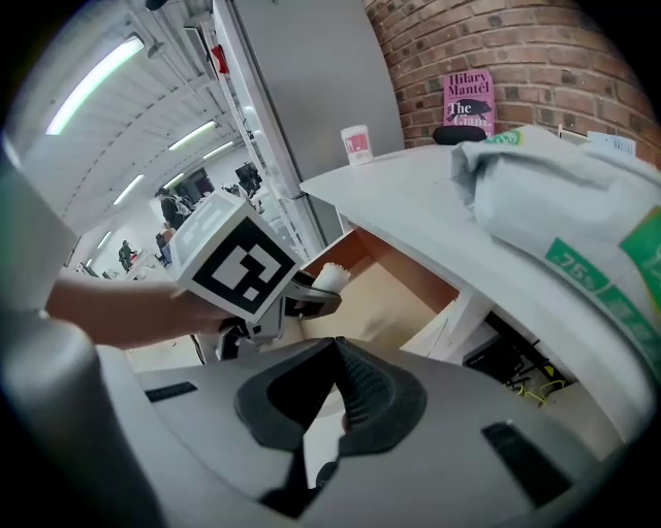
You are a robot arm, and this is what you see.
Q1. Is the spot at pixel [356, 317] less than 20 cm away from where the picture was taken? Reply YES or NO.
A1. NO

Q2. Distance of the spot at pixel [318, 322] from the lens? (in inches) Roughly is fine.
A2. about 14 in

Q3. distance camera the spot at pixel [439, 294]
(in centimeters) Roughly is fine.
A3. about 20 cm

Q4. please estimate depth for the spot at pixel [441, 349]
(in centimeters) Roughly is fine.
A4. about 21 cm

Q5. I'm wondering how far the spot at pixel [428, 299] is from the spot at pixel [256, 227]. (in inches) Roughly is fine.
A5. about 11 in

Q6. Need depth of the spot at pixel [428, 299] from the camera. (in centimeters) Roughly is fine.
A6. about 25 cm

